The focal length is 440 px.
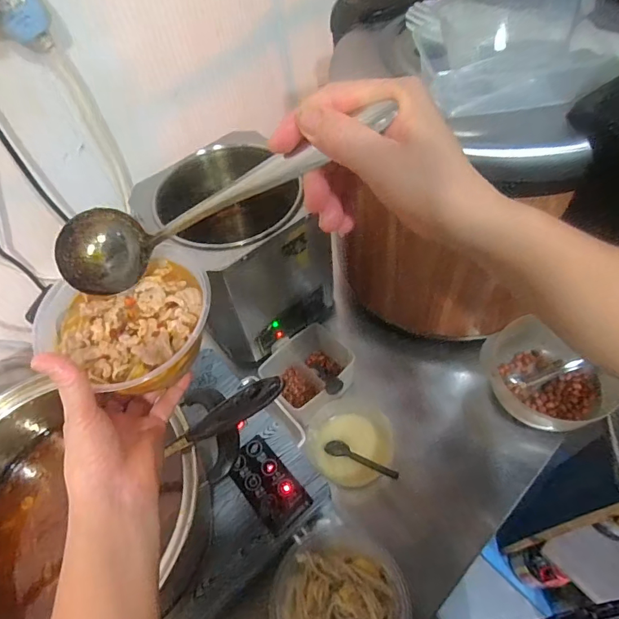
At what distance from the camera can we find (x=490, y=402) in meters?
0.601

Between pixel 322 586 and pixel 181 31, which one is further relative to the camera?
pixel 181 31

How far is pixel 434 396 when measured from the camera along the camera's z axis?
2.040ft

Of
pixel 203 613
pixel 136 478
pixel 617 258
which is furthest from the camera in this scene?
pixel 203 613

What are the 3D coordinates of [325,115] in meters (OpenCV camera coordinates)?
(0.008, -0.103, 0.231)

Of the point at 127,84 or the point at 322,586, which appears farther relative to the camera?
the point at 127,84

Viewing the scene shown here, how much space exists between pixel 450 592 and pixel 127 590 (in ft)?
1.334

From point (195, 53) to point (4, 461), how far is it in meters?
0.592

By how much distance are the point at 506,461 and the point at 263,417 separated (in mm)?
320

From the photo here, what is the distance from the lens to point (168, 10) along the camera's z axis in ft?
1.935

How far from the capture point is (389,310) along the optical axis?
65.6cm

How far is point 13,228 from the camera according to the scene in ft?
1.886

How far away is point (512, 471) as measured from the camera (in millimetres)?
558

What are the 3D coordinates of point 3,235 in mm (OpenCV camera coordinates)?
(-397, -96, 569)

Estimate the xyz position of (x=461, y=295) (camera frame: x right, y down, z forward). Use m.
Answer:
(0.188, -0.018, 0.538)

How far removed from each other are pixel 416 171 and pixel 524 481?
1.573ft

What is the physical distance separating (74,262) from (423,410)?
0.482m

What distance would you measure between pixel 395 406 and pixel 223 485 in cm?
26.8

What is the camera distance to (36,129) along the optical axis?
21.32 inches

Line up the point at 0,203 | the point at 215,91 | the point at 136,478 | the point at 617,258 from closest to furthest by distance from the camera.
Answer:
the point at 617,258, the point at 136,478, the point at 0,203, the point at 215,91

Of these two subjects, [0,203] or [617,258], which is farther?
[0,203]

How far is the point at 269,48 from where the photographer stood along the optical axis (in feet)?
2.405

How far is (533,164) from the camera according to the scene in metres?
0.393
